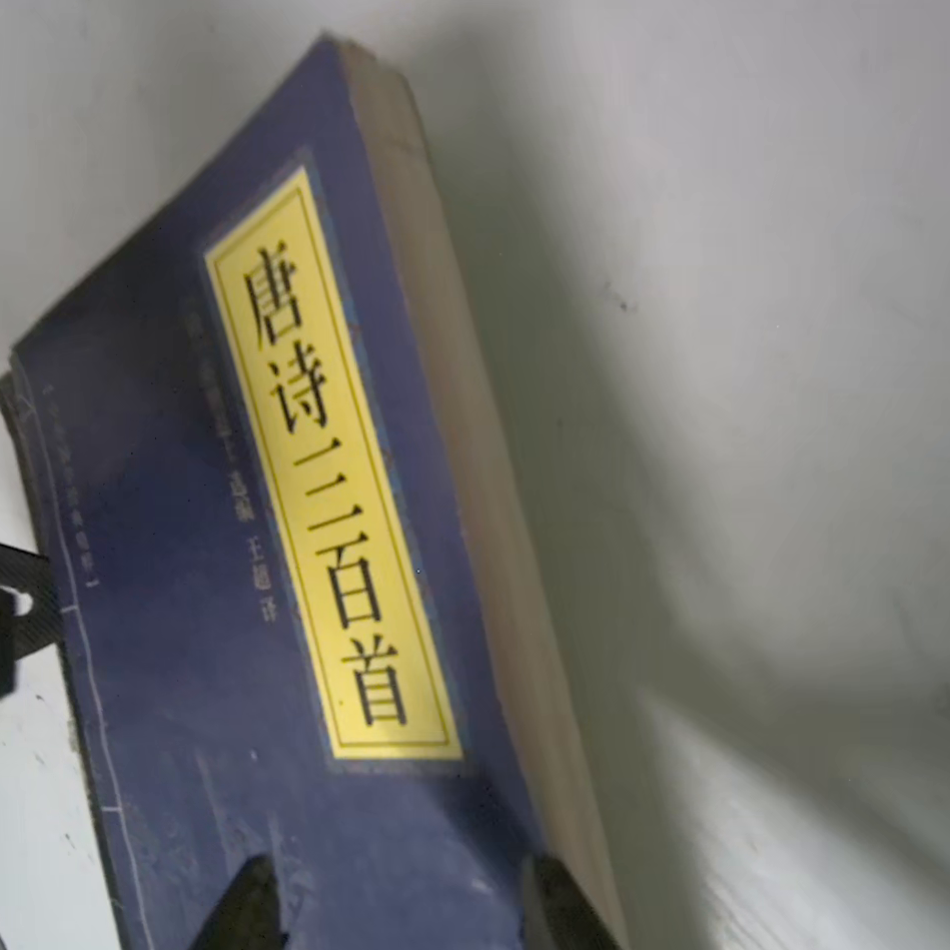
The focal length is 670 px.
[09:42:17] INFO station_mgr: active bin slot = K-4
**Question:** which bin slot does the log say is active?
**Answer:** Slot K-4

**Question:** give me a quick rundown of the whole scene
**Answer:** A worn dark blue paperback with a yellow title panel in Chinese characters, 唐诗三百首, lies at an angle on a pale, slightly marked surface. Two dark tips show at the bottom edge, and a black part with a hole pokes in at the left. Soft shadows fall across the surface to the right of the book.

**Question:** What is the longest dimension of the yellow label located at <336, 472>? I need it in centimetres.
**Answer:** 9.5

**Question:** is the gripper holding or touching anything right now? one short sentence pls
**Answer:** The two dark fingertips are over the lower part of the book, but it isn't clear whether they're touching it.

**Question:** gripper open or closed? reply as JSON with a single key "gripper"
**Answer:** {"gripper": "open"}

